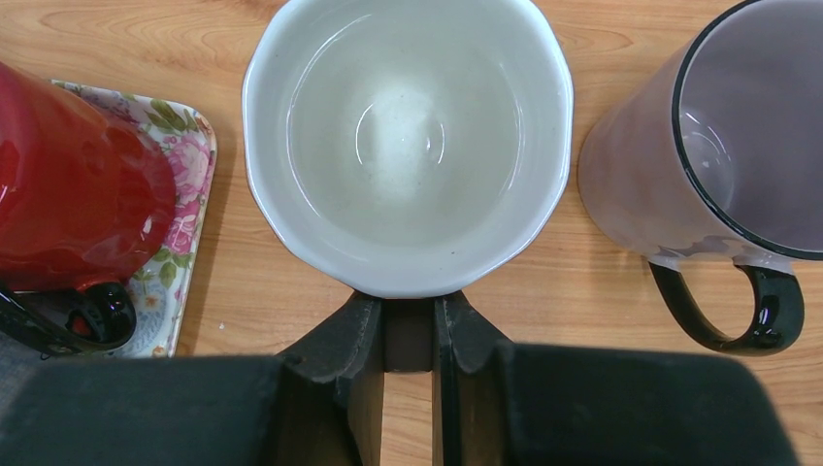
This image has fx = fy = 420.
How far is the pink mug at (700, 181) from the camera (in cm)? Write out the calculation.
True span ≈ 11.3 cm
Endpoints: (700, 31), (700, 344)
Span in the image = 344 - 31 = 313 px
Depth = focal length * true span / span in the image = 420 * 11.3 / 313 = 15.2 cm
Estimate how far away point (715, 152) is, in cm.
20.9
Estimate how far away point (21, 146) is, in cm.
12.9
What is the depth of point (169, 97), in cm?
21.8
